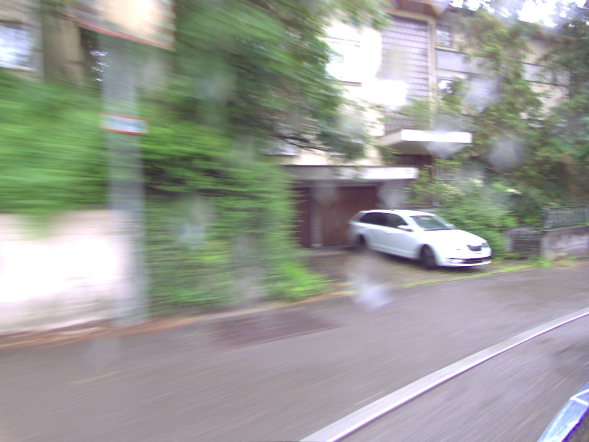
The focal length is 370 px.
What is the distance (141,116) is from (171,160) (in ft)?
2.41

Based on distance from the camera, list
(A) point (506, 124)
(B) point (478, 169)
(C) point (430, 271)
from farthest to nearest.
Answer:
(B) point (478, 169)
(A) point (506, 124)
(C) point (430, 271)

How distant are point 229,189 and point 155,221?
1123 mm

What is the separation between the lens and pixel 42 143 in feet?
15.7

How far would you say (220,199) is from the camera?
5248 millimetres

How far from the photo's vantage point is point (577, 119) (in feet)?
48.8

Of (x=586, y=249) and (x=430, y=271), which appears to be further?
(x=586, y=249)

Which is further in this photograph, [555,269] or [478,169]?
[478,169]

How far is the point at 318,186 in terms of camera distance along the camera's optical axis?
46.2ft

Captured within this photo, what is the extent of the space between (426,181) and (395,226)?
3.22 metres

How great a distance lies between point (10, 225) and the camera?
13.5ft

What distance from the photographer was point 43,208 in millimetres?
4221

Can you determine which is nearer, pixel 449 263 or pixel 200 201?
pixel 200 201

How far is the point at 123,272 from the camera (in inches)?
178

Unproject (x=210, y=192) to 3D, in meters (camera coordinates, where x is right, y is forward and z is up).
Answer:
(-1.20, 5.17, 0.40)

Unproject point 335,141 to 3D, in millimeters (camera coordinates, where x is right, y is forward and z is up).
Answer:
(781, 7017, 1470)

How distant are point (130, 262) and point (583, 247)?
1347cm

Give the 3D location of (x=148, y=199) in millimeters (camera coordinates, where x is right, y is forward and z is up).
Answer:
(-1983, 4945, 277)

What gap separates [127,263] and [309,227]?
9.83 metres

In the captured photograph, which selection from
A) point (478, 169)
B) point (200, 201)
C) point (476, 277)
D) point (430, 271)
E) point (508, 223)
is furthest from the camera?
point (478, 169)

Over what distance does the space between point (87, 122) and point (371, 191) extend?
1223cm

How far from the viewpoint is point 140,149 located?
15.4 ft

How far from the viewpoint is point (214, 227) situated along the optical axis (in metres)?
5.20
